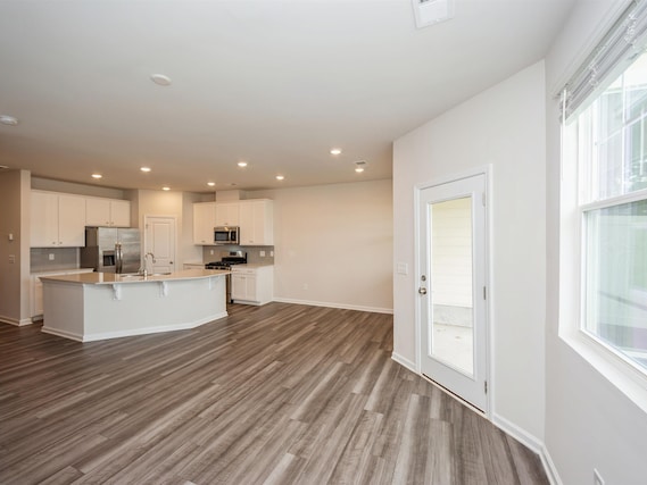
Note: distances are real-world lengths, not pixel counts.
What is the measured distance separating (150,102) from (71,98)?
2.06ft

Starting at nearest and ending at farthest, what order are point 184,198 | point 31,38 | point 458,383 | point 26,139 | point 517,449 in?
point 31,38 → point 517,449 → point 458,383 → point 26,139 → point 184,198

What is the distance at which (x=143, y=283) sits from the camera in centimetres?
451

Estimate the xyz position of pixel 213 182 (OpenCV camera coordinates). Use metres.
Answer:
(-2.31, -1.25, 6.08)

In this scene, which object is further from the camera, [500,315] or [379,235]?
[379,235]

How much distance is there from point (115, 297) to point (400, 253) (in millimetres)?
4164

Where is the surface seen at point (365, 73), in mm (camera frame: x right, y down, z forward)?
(305, -1235, 2145)

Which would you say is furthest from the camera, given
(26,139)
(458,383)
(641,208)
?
(26,139)

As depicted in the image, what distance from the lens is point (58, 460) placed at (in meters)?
1.88

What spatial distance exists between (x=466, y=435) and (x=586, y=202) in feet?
5.77

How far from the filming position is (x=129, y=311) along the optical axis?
441 centimetres

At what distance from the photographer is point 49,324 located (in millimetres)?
4472

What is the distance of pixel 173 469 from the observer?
1819 millimetres

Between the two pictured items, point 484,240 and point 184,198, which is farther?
point 184,198

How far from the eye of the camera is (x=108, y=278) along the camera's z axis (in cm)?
441

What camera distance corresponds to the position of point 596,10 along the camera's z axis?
4.50ft

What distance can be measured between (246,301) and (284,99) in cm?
506

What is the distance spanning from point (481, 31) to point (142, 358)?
14.7 ft

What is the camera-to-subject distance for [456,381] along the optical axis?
106 inches

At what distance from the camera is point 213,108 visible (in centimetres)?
267

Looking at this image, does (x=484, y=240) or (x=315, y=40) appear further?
(x=484, y=240)

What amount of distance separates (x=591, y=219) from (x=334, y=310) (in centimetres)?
487

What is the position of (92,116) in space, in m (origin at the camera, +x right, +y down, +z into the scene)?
(-2.23, -1.22, 2.79)
